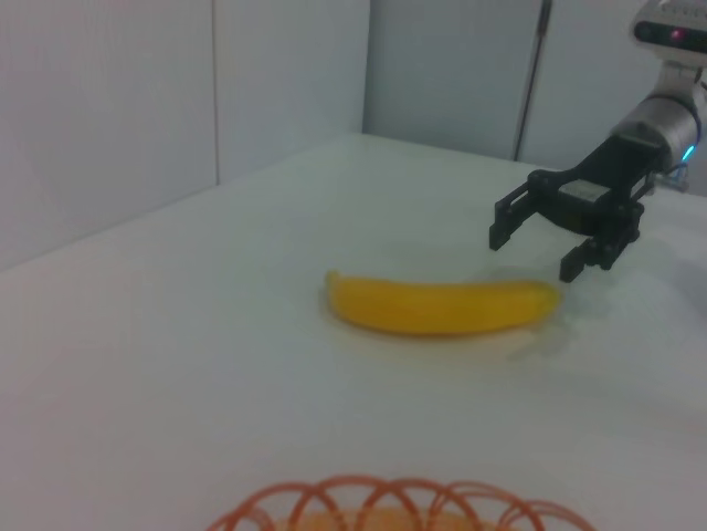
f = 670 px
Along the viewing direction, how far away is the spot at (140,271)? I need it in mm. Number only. 565
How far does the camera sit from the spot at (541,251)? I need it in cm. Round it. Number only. 67
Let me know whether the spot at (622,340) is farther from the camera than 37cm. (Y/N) Y
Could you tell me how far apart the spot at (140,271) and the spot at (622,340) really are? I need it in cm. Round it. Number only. 39
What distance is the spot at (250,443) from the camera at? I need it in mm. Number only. 380
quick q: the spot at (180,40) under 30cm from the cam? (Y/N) N
